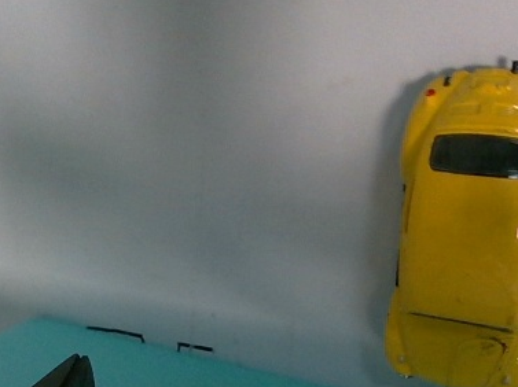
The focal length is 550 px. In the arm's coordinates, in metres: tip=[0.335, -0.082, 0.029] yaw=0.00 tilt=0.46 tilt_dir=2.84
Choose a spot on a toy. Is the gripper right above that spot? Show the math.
Toy: pixel (489, 136)
Going straight down, the gripper lands at: (388, 234)
Offset right in the image ≈ 0.023 m
Offset up in the image ≈ 0.031 m
Image right, in the arm's axes = (cos(yaw), sin(yaw)) = (cos(0.00), sin(0.00)) = (1.000, 0.000)
Image up, in the arm's axes = (-sin(yaw), cos(yaw)) = (0.000, 1.000)
Move = offset right · image right + offset up · image up = 0.023 · (1.000, 0.000) + 0.031 · (0.000, 1.000) = (0.023, 0.031) m
New position = tip + move = (0.335, -0.082) + (0.023, 0.031) = (0.358, -0.051) m
Distance to move = √(0.023² + 0.031²) = 0.039 m
Lined up (within 0.02 m)? 0.039 ≥ 0.02, so no
